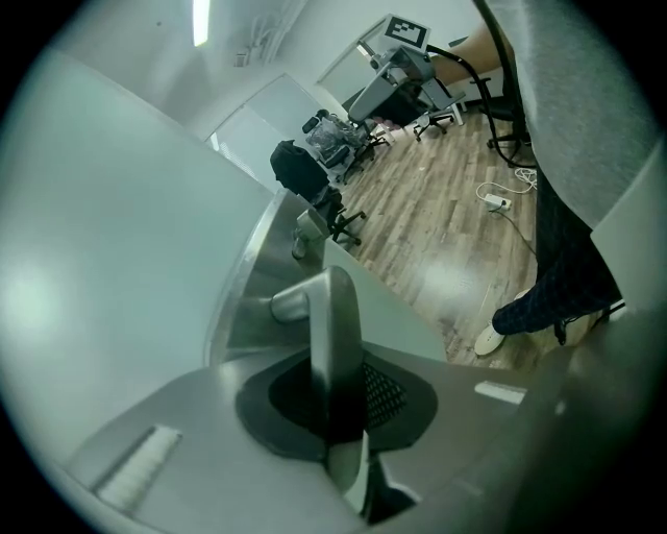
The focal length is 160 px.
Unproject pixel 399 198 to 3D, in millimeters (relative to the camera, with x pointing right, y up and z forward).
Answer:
(646, 630, 1427)

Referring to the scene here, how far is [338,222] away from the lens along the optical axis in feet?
5.672

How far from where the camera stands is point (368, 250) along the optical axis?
4.645 feet

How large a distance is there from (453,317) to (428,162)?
1.551m

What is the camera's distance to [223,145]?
1.852 m

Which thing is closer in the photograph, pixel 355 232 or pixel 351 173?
pixel 355 232

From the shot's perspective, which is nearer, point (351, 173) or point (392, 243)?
point (392, 243)

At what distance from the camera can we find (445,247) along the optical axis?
0.918 m

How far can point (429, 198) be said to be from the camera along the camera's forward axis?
1170mm

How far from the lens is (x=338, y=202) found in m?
1.356

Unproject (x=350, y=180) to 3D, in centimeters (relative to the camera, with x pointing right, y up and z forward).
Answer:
(26.4, 132.7, 238.4)

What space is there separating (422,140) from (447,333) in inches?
88.67

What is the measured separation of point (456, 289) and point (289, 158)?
5.293 ft

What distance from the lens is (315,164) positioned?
1.282m

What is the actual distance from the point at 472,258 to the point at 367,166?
83.84 inches

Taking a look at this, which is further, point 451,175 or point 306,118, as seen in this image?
point 306,118

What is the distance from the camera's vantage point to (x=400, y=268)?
43.31 inches

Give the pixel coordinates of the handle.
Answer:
(331, 312)
